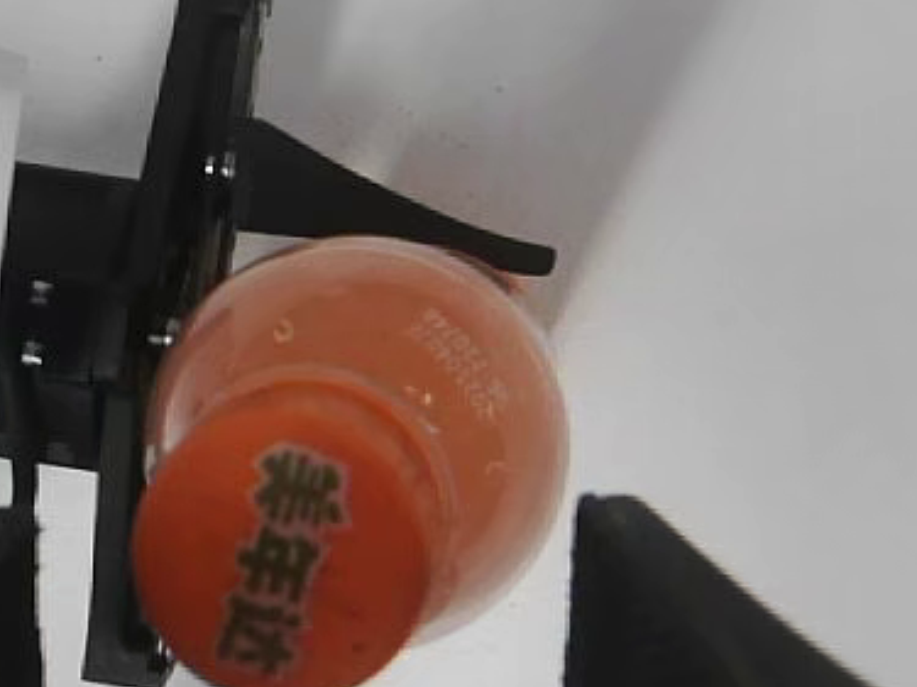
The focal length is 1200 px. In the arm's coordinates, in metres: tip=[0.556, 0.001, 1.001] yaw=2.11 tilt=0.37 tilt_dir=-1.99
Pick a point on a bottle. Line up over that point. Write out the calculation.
Bottle: at (358, 433)
Where the gripper would land: (307, 592)
Error right in the picture ≈ 0.005 m
Error up in the picture ≈ 0.017 m
Picture right, in the arm's axes = (cos(yaw), sin(yaw)) = (cos(2.11), sin(2.11)) = (-0.513, 0.858)
Picture up, in the arm's axes = (-sin(yaw), cos(yaw)) = (-0.858, -0.513)
Move = error right × picture right + error up × picture up = 0.005 × (-0.513, 0.858) + 0.017 × (-0.858, -0.513) = (-0.017, -0.004) m
Goal = tip + move = (0.556, 0.001) + (-0.017, -0.004) = (0.539, -0.003) m
Distance to move = √((-0.017)² + (-0.004)²) = 0.017 m
Already lined up (within 0.02 m)? 0.017 < 0.02, so yes
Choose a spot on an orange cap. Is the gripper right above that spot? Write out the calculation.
Orange cap: at (282, 556)
Where the gripper would land: (307, 592)
Error right in the picture ≈ -0.001 m
Error up in the picture ≈ 0.006 m
Picture right, in the arm's axes = (cos(yaw), sin(yaw)) = (cos(2.11), sin(2.11)) = (-0.513, 0.858)
Picture up, in the arm's axes = (-sin(yaw), cos(yaw)) = (-0.858, -0.513)
Move = error right × picture right + error up × picture up = -0.001 × (-0.513, 0.858) + 0.006 × (-0.858, -0.513) = (-0.005, -0.004) m
Goal = tip + move = (0.556, 0.001) + (-0.005, -0.004) = (0.551, -0.003) m
Distance to move = √((-0.005)² + (-0.004)²) = 0.006 m
Lined up (within 0.02 m)? 0.006 < 0.02, so yes
